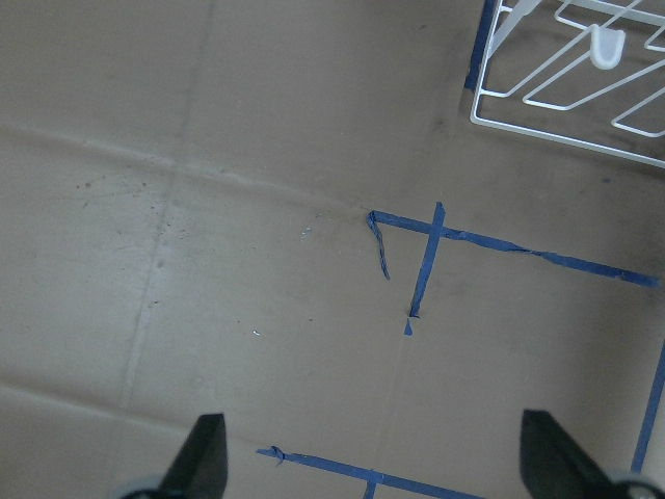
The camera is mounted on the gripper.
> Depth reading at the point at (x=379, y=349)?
45.6cm
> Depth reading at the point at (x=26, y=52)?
45.4cm
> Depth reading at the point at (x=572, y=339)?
45.4cm
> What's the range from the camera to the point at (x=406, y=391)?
45.6cm
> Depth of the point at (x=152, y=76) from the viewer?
45.3cm
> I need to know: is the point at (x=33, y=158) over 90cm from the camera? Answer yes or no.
no
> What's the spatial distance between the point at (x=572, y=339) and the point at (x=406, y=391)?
16.4cm
